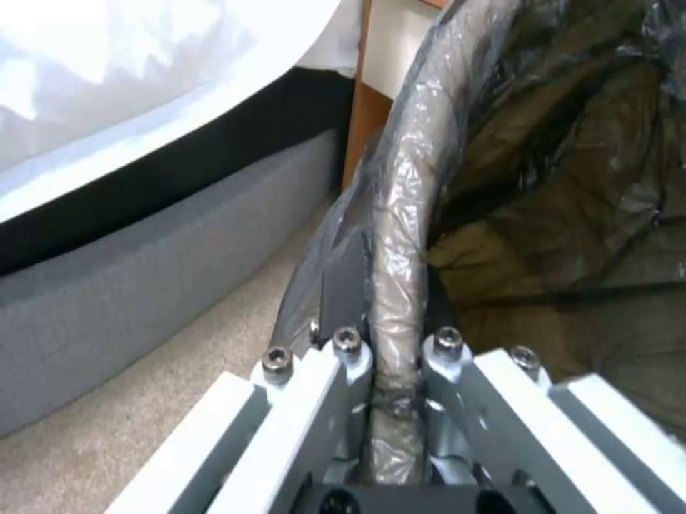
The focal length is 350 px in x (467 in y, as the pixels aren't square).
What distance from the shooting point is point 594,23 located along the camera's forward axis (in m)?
0.157

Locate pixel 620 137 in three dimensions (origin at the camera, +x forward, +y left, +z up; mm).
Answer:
(181, -146, 47)

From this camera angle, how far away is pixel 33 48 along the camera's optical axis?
29.7 centimetres

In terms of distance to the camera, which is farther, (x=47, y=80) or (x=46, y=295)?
(x=46, y=295)

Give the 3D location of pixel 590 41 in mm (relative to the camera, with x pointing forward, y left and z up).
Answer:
(162, -117, 76)

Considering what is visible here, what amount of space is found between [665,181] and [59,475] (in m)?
0.635

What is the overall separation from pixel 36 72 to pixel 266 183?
0.355 metres

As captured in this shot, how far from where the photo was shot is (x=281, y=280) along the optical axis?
0.714 metres

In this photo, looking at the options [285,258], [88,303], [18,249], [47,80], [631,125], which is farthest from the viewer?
[285,258]

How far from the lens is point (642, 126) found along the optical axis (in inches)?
6.90

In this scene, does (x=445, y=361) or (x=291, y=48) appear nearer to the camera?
(x=445, y=361)

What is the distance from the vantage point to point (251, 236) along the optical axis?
65.0 centimetres

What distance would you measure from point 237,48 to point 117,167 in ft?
0.571

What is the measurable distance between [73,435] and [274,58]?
0.468 metres

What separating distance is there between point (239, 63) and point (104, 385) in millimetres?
404

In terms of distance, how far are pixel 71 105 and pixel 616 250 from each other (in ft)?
1.473

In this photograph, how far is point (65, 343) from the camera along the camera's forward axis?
44.5 centimetres

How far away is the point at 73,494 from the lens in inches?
17.16

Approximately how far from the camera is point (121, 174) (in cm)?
42.9

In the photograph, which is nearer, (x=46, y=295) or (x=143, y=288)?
(x=46, y=295)

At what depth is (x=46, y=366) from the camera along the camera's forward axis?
1.433ft

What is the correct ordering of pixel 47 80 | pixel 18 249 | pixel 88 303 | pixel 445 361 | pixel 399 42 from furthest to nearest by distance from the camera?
pixel 399 42
pixel 88 303
pixel 18 249
pixel 47 80
pixel 445 361

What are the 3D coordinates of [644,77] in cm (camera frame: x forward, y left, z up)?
(16.8, -14.7, 6.6)
